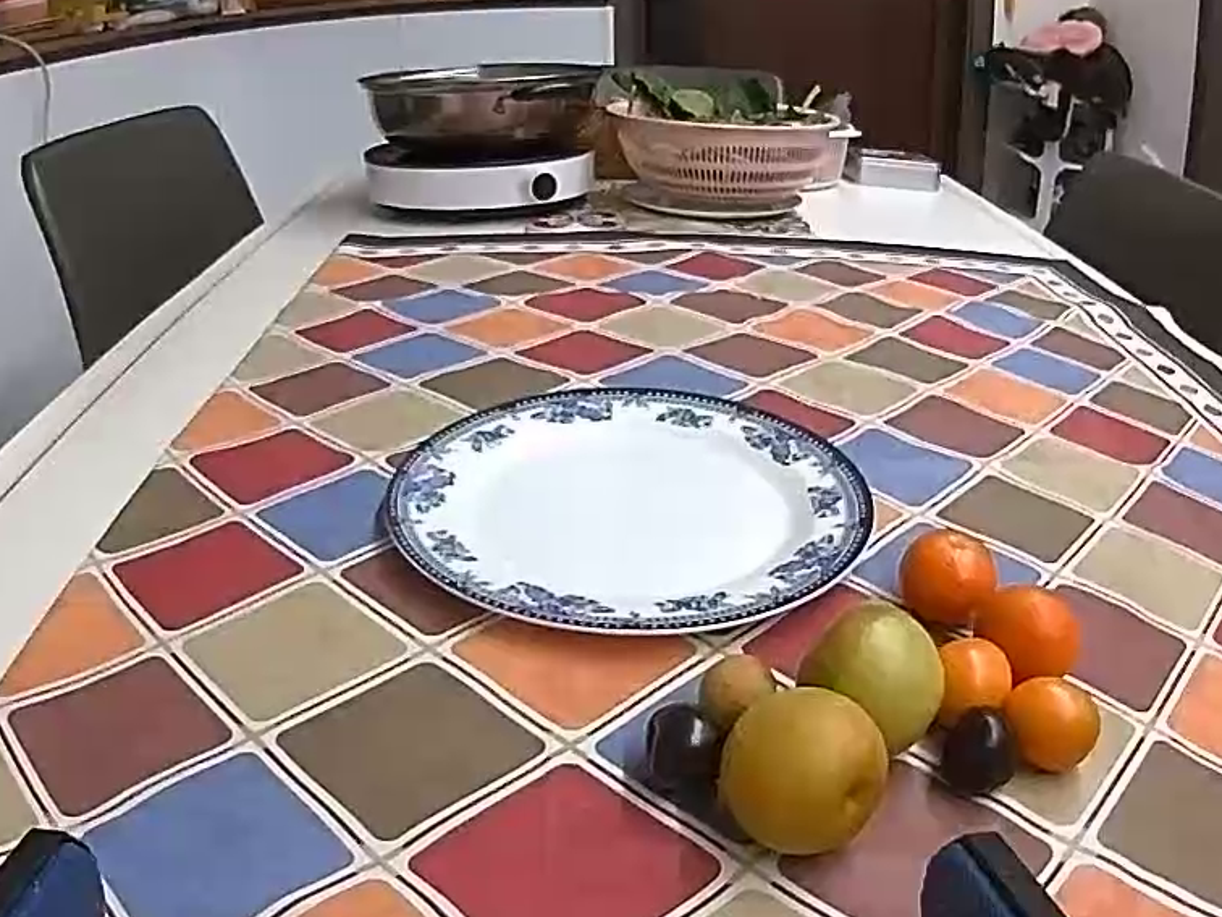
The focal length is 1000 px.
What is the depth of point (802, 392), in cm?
57.8
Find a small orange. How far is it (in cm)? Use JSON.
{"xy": [949, 571], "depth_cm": 36.1}
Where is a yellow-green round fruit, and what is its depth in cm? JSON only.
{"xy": [807, 760], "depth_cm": 26.3}
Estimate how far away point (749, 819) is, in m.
0.269
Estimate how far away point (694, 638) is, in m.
0.378
